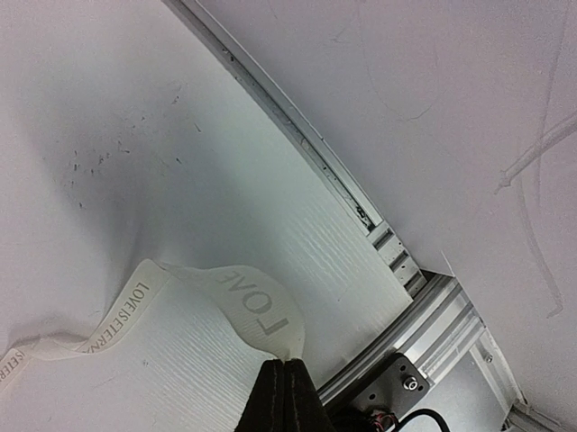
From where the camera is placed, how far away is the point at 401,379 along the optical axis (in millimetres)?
262

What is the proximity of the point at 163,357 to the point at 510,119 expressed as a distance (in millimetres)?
297

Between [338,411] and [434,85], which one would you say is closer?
[338,411]

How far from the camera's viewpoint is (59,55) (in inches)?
8.54

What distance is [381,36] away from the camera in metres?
0.14

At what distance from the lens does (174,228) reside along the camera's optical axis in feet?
0.79

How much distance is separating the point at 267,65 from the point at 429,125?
0.500 feet

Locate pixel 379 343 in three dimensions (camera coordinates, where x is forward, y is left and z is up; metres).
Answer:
(0.271, -0.093, -0.121)

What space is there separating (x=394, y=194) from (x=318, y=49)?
0.432 feet

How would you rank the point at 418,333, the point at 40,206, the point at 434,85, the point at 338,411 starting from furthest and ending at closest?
the point at 418,333 > the point at 40,206 > the point at 434,85 > the point at 338,411

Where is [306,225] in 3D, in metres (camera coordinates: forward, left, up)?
(0.261, -0.021, -0.007)

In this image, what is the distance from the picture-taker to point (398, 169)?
8.55 inches

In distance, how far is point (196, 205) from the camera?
0.24 metres

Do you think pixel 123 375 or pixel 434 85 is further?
pixel 123 375

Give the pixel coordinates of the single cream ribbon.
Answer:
(257, 310)

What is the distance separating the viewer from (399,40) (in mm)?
130

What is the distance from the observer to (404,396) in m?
0.26

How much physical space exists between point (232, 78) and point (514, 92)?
0.22 metres
